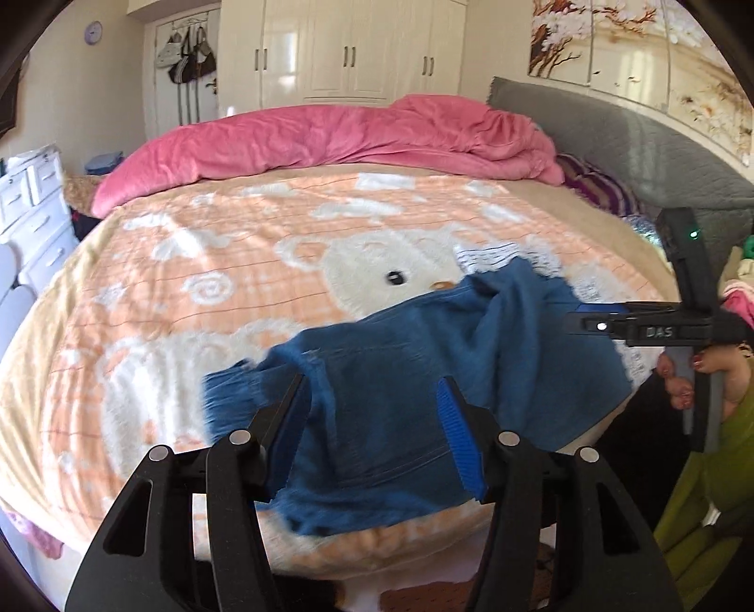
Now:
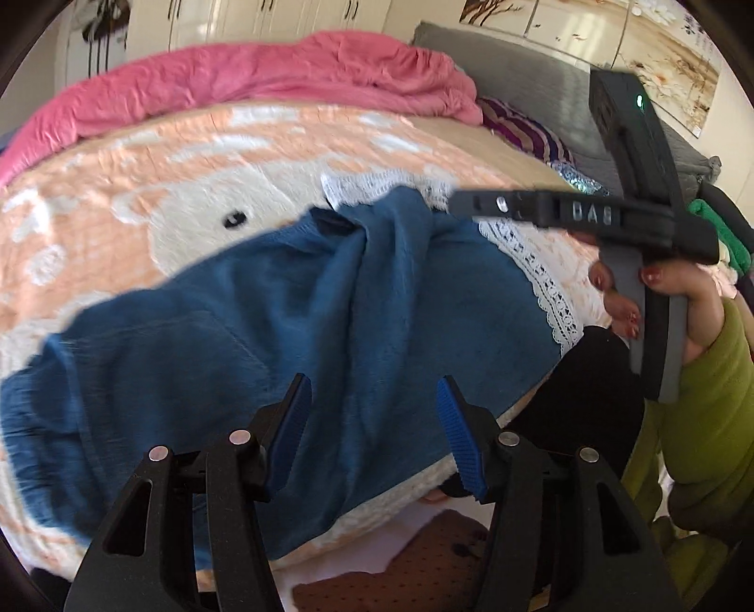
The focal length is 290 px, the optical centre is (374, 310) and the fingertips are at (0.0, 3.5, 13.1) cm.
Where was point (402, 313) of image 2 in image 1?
[531, 354]
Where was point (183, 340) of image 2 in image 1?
[395, 360]
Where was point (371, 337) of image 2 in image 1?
[512, 368]
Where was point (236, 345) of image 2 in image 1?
[433, 366]
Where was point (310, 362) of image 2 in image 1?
[481, 381]
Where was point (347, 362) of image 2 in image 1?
[497, 383]
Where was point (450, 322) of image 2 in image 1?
[558, 361]
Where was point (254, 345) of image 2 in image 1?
[444, 367]
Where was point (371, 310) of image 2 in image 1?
[511, 350]
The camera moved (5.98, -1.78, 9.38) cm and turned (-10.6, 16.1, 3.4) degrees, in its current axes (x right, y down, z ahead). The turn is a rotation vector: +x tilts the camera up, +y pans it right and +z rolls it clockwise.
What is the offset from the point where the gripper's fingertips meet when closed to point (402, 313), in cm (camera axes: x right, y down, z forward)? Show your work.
Same point in image 1: (531, 354)
Lens distortion: too large to triangulate
Depth ~ 20.2 cm
Right of the camera = (x - centre x) * depth / focal length = (402 - 374) * 20.2 / 290 = 2.0 cm
Down from the camera = (y - centre y) * depth / focal length = (313 - 310) * 20.2 / 290 = 0.2 cm
Offset = (right, down, depth) - fingertips = (2.0, 0.2, 20.2) - (0.0, 3.5, 13.1) = (2.0, -3.3, 7.1) cm
Between the fingers? no
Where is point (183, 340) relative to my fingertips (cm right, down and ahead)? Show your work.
Same point in image 1: (395, 360)
Lens distortion: too large to triangulate
Depth ~ 14.0 cm
Right of the camera ~ -11.0 cm
Down from the camera ~ 1.7 cm
Offset = (right, down, depth) - fingertips = (-11.0, 1.7, 14.0) - (0.0, 3.5, 13.1) = (-11.0, -1.8, 0.9) cm
Between the fingers? no
